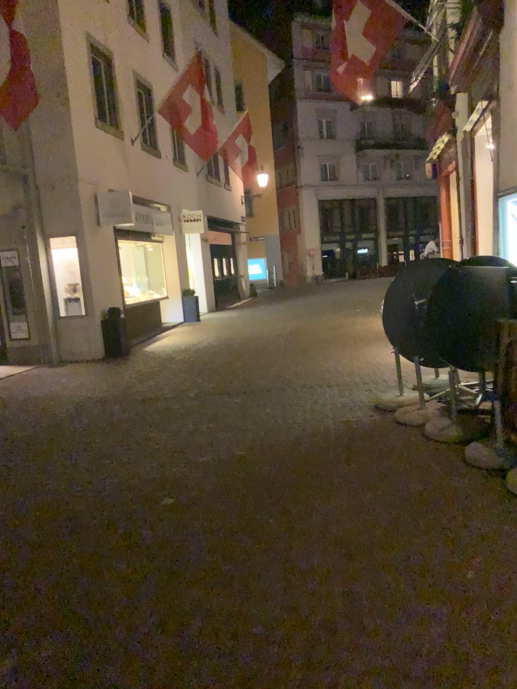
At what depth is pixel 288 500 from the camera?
3.48 metres

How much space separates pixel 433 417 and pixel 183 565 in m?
2.49

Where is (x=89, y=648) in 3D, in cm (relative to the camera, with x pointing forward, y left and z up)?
(238, 70, -129)

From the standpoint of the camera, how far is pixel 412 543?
279 cm

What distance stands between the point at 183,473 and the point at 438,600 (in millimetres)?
2269

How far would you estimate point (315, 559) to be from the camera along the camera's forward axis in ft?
9.09

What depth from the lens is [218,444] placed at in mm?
4766

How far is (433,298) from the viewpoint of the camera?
15.7ft

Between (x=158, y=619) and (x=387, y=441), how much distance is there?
7.56 feet

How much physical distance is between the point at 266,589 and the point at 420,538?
2.66 ft

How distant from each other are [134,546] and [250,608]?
970 millimetres

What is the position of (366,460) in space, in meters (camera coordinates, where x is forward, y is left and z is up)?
(3.96, -0.75, -0.85)

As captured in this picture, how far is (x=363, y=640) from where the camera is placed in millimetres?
2172

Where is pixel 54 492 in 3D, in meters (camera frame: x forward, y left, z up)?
(4.15, 1.47, -1.13)

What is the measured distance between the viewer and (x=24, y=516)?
3.80 meters

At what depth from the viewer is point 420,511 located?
10.2 ft

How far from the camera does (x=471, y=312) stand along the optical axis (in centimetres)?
450
